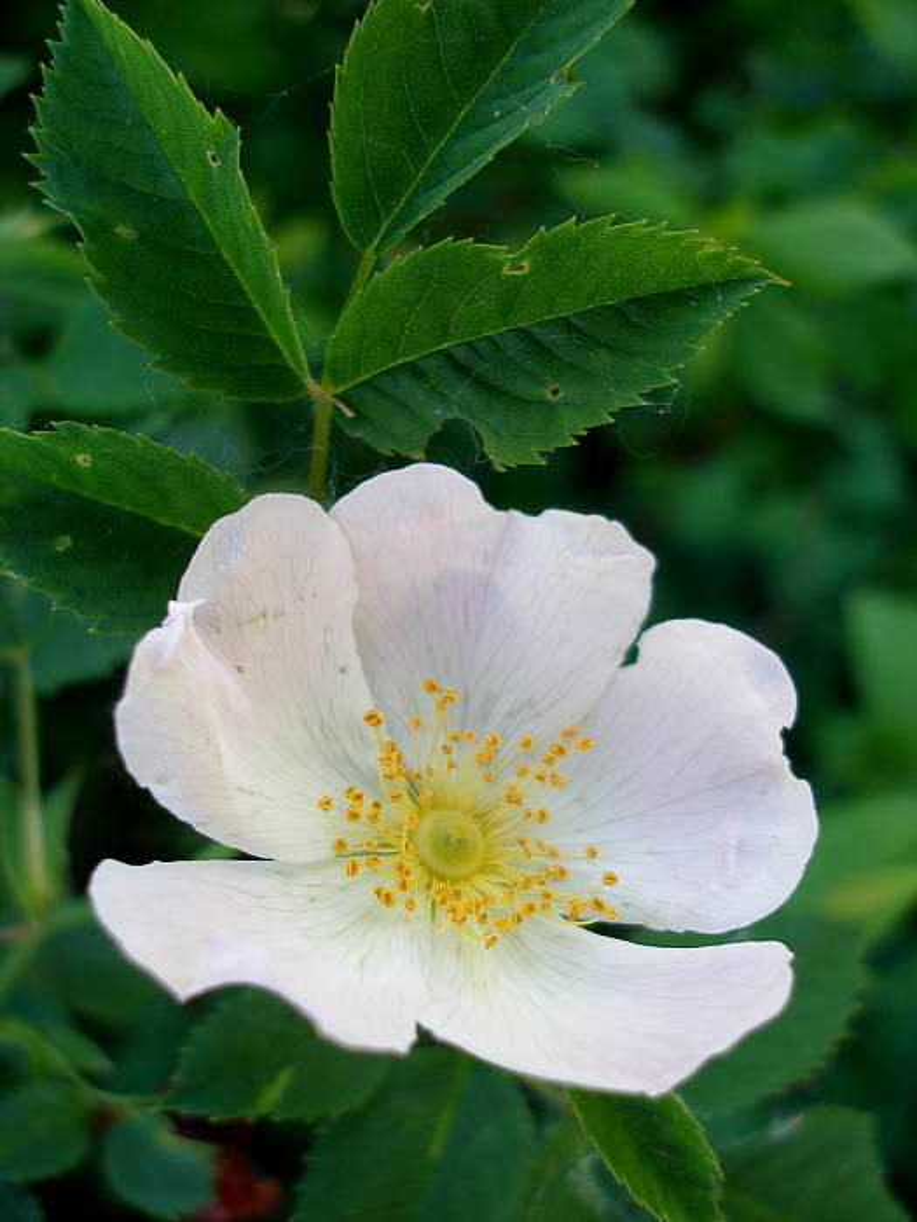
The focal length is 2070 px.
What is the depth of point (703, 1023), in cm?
12.6
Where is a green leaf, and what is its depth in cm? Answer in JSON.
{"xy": [528, 334], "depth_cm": 13.1}
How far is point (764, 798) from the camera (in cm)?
13.9
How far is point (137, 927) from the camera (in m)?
0.12
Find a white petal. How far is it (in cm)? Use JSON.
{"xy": [605, 1006], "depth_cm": 13.4}
